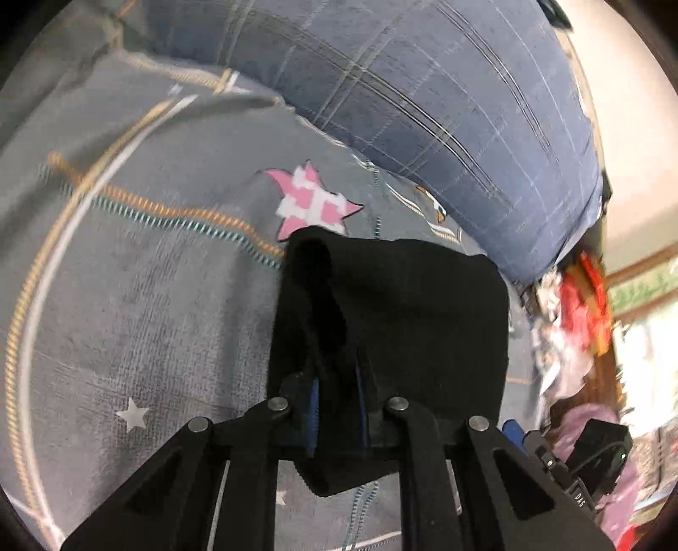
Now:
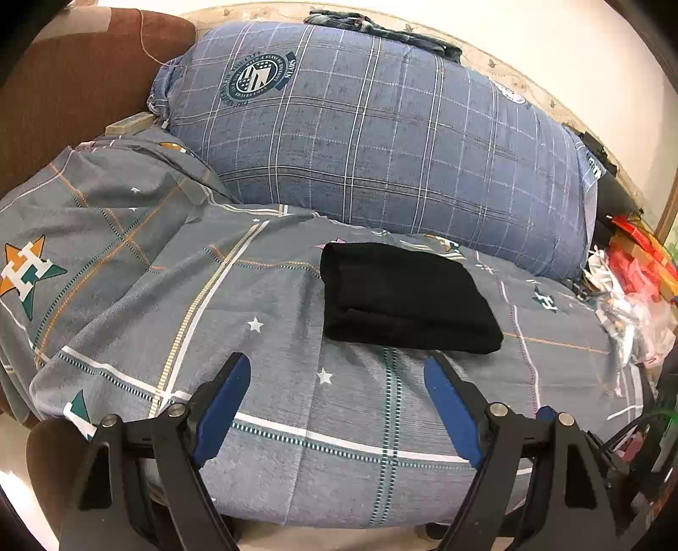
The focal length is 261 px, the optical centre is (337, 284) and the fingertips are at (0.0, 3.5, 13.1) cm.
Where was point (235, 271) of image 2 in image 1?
[94, 223]
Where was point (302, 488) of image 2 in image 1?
out of view
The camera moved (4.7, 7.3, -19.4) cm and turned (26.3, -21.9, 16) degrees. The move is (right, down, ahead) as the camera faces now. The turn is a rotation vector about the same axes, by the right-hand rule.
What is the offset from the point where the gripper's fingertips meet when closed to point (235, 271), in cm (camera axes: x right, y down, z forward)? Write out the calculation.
Same point in image 1: (94, 223)
Lens distortion: significant, but it mostly cancels in the depth
Corrected for the turn = (94, 223) rotated by (-26.3, 21.9, -16) degrees = (239, 390)
Shift in y = 390 - 271 = 119 px
Pixels from centre = 390 - 284 = 106 px
Depth = (focal length * move down - pixels from centre * move ahead) / shift = (261 * 7.3 - 106 * (-19.4)) / 119 = (1905.3 - (-2056.4)) / 119 = 3961.7 / 119 = 33.3 cm
Right of the camera ≈ -13.9 cm
Down from the camera ≈ -1.8 cm
From the fingertips = (right, down, depth) - fingertips = (-13.9, -1.8, 33.3) - (0.0, 3.5, 13.1) = (-13.9, -5.3, 20.2) cm
Between the fingers? no
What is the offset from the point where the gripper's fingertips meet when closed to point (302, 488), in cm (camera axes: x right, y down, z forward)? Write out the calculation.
Same point in image 1: out of view, so can't triangulate
Depth by eye ≈ 16.9 cm
Right of the camera ≈ -3.0 cm
Down from the camera ≈ 17.2 cm
From the fingertips = (right, down, depth) - fingertips = (-3.0, 17.2, 16.9) - (0.0, 3.5, 13.1) = (-3.0, 13.7, 3.8) cm
Between the fingers? no
